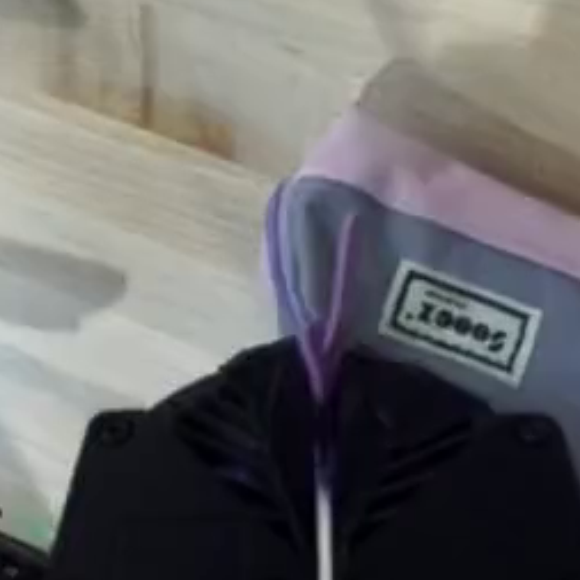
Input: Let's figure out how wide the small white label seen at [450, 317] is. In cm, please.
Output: 2.0 cm.
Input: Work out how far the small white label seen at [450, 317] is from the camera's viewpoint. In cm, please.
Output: 21.9 cm.
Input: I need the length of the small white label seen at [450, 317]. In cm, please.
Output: 4.1 cm.
